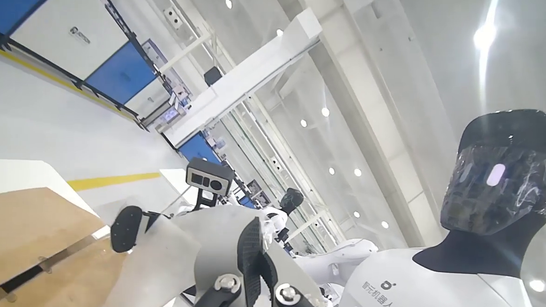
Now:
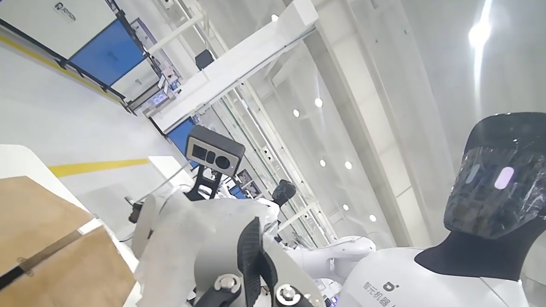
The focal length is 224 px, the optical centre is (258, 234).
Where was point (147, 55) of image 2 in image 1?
[158, 74]
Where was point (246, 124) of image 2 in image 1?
[255, 136]
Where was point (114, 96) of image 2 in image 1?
[128, 114]
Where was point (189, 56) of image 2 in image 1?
[198, 74]
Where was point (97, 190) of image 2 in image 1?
[112, 203]
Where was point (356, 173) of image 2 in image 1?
[365, 180]
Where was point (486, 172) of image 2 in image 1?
[478, 170]
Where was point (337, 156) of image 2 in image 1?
[346, 164]
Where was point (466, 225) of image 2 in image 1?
[461, 223]
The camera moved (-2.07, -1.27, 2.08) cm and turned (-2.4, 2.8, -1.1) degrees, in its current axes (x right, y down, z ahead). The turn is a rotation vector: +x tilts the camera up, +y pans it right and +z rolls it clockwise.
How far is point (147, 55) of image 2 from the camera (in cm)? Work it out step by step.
In image 1: (158, 74)
Lens distortion: too large to triangulate
Depth ≈ 354.1 cm
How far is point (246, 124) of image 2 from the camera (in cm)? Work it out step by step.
In image 1: (255, 136)
Lens distortion: small
Corrected for the turn = (255, 136) rotated by (2.4, -2.8, 1.1) degrees = (246, 124)
Parallax in x = 246 - 246 = 0 px, too small to triangulate
Depth ≈ 582.3 cm
